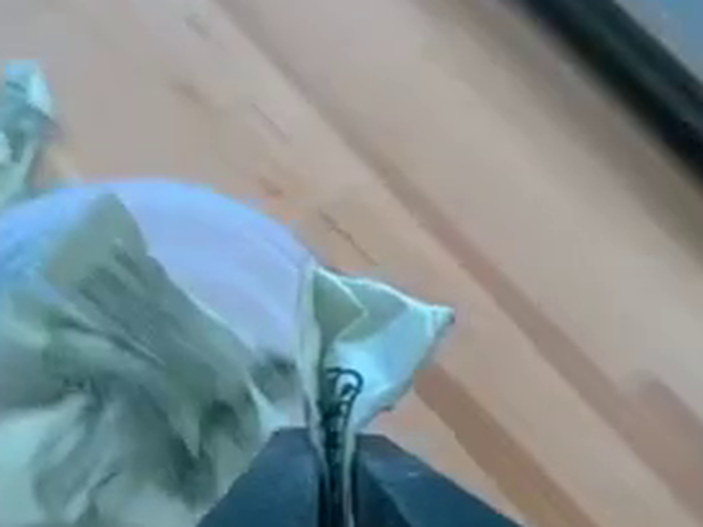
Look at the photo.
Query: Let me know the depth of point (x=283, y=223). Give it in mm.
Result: It's roughly 299 millimetres from the lens.
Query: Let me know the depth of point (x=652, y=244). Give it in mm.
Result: It's roughly 328 millimetres from the lens.
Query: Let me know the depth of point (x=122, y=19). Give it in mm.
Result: It's roughly 316 millimetres from the lens.
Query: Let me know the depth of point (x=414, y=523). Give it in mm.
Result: It's roughly 78 millimetres from the lens.
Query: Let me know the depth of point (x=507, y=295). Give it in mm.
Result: It's roughly 307 millimetres from the lens.
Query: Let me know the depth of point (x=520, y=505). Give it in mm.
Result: It's roughly 279 millimetres from the lens.
